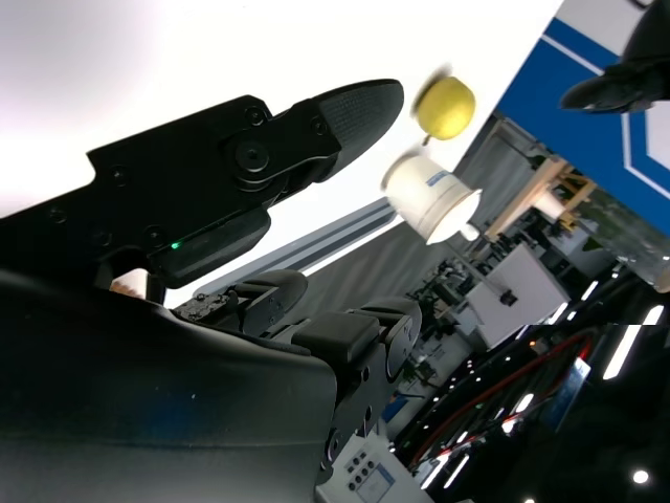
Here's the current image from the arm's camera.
### Can the camera see the mug right now?
Yes

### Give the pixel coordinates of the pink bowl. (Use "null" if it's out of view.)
null

### From the camera's point of view, is the point at 251,66 or the point at 629,174 farther away?
The point at 629,174

### Is the point at 647,248 nearer to the point the photo was taken from than the point at 633,420?
Yes

